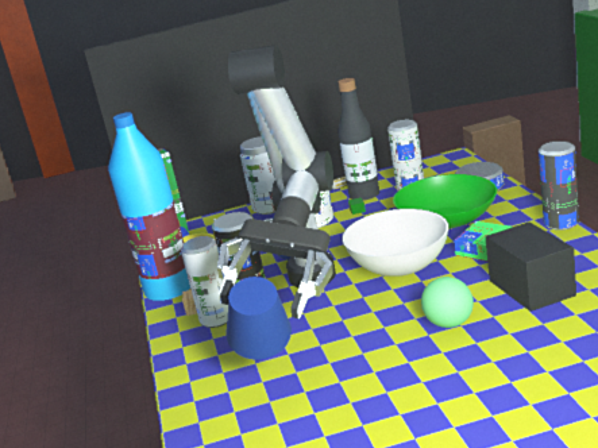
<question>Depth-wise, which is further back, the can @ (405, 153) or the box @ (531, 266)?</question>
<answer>can</answer>
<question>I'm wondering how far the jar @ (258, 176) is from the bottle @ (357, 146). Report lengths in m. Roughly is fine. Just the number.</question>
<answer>0.2</answer>
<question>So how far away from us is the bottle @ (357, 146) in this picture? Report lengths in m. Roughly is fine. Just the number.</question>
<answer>1.5</answer>
